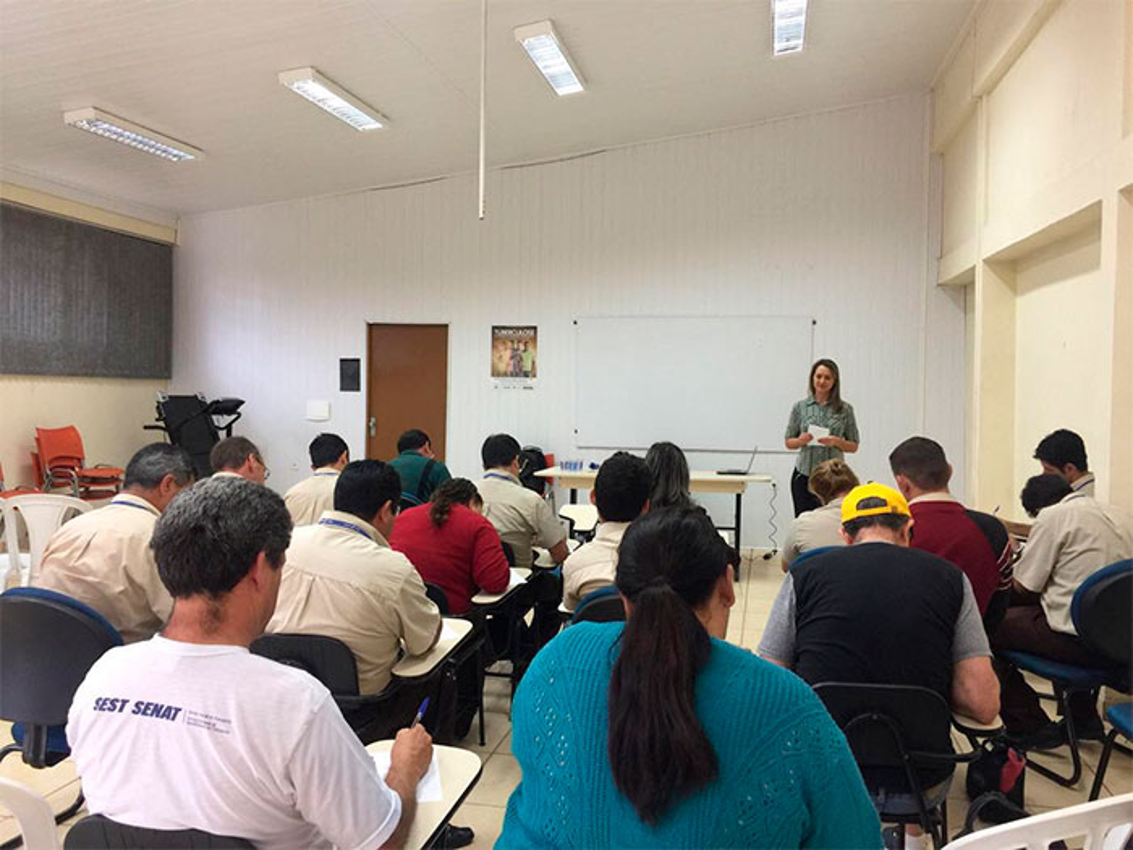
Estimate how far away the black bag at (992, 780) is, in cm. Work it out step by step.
Endpoints: (996, 742), (996, 823)
True span ~ 28.0 cm
Apparent span = 823 - 742 = 81 px
Focal length ~ 750 px
Depth = focal length * true span / apparent span = 750 * 28.0 / 81 = 259.3 cm
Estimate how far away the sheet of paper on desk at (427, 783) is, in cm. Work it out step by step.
Endpoints: (377, 773), (441, 780)
True span ~ 12.4 cm
Apparent span = sqrt((441 - 377)**2 + (780 - 773)**2) = 64 px
Depth = focal length * true span / apparent span = 750 * 12.4 / 64 = 145.3 cm
